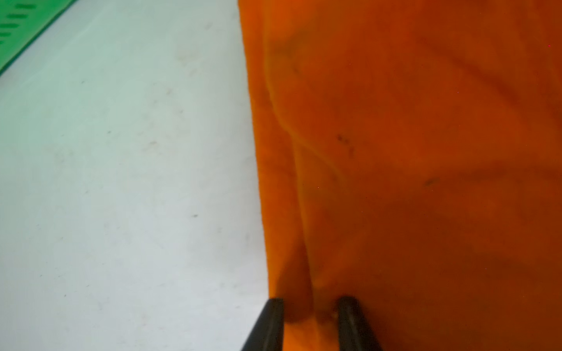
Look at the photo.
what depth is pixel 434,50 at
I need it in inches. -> 2.7
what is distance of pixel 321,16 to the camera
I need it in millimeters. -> 75
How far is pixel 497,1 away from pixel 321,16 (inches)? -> 1.8
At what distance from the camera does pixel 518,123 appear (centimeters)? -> 6.3
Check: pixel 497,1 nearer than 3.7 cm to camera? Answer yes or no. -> no
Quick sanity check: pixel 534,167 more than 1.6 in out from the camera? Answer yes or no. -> yes
